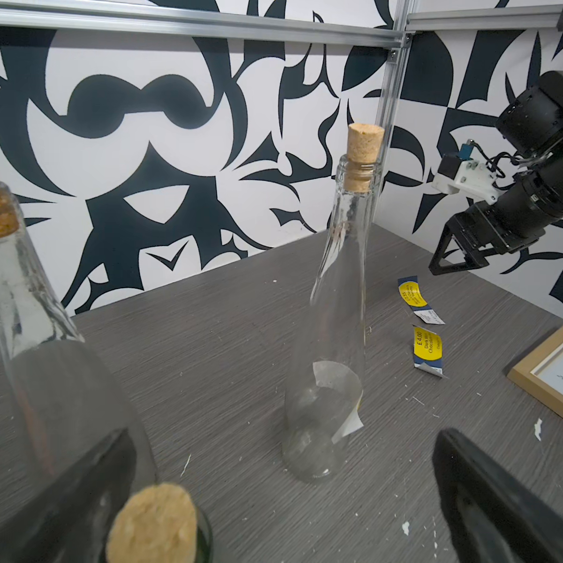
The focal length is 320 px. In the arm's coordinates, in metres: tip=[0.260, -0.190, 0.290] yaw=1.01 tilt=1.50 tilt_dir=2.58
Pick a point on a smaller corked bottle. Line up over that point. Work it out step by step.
Smaller corked bottle: pixel (156, 524)
Going straight down, the gripper lands: below the picture
Gap right in the picture ≈ -0.034 m
Gap up in the picture ≈ -0.015 m (measured in the arm's xy plane; from this camera angle, the point appears above the landing spot)
Picture right, in the arm's axes = (cos(yaw), sin(yaw)) = (cos(1.01), sin(1.01)) = (0.532, 0.847)
Picture up, in the arm's axes = (-sin(yaw), cos(yaw)) = (-0.847, 0.532)
Move = gap right · picture right + gap up · picture up = -0.034 · (0.532, 0.847) + (-0.015) · (-0.847, 0.532) = (-0.005, -0.037) m
Goal = tip + move = (0.260, -0.190) + (-0.005, -0.037) = (0.255, -0.227) m
Length of the move = √((-0.005)² + (-0.037)²) = 0.037 m
Already lined up (within 0.02 m)? 0.037 ≥ 0.02, so no
